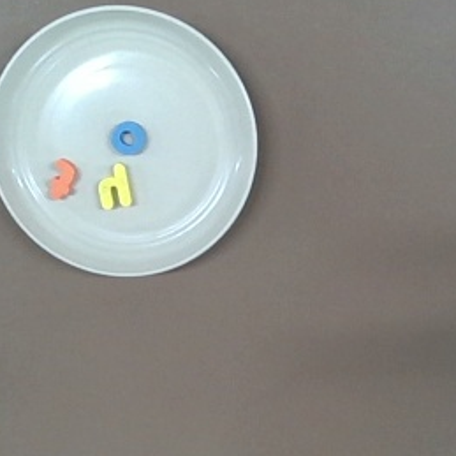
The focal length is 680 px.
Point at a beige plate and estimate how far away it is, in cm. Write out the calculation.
Location: (178, 102)
Edge pixels: (122, 6), (122, 277)
Size in pixels = 277 - 6 = 271 px
Physical size ≈ 20.1 cm
Depth = focal length × physical size / size in pixels = 680 × 20.1 / 271 = 50.4 cm
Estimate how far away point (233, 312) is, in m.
0.56
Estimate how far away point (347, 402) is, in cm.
58.6
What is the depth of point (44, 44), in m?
0.49
